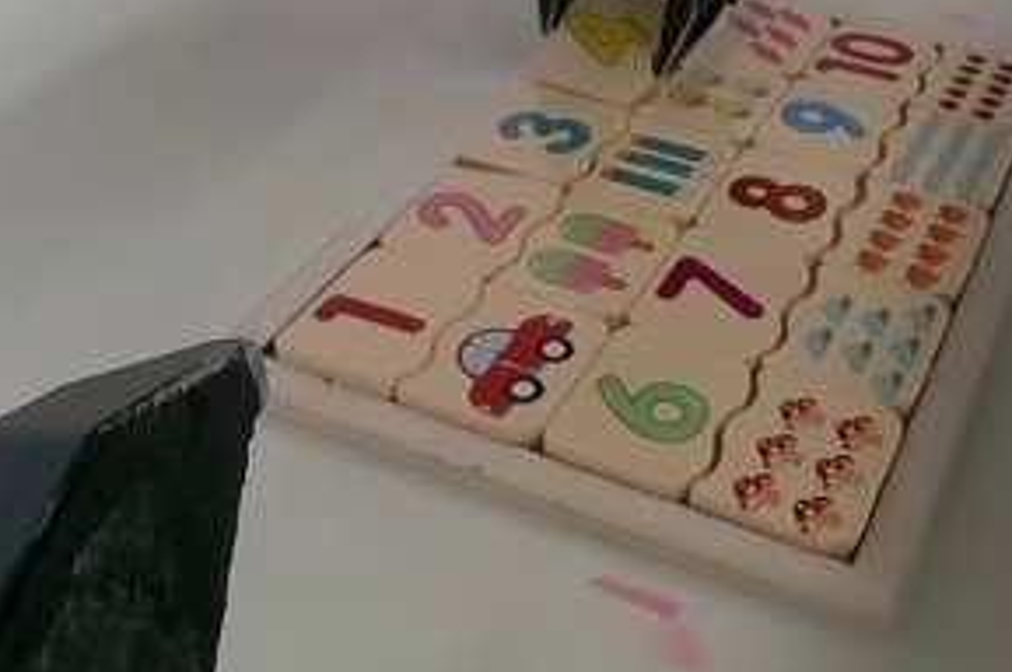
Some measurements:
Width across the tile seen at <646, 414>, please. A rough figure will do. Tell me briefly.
It measures about 3 centimetres.

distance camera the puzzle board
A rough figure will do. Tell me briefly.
It's 27 centimetres away.

